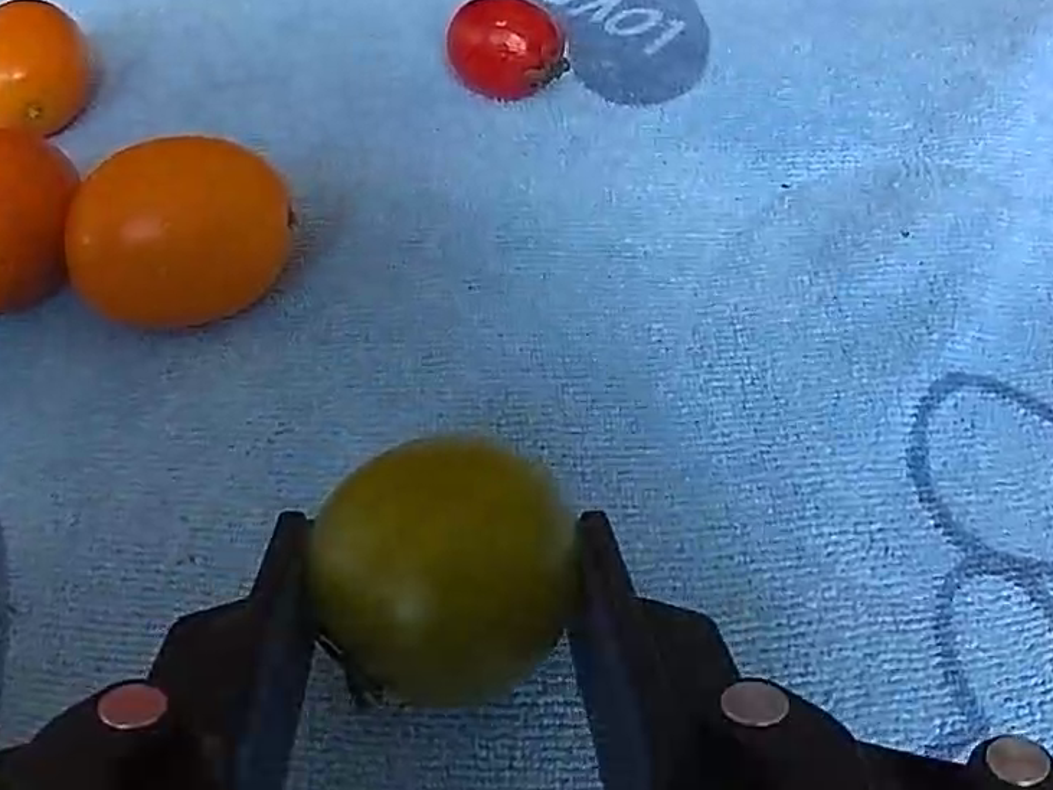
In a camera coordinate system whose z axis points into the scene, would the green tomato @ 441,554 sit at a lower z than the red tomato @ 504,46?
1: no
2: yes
2

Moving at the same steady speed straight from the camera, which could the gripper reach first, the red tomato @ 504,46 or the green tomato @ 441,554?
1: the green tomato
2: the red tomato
1

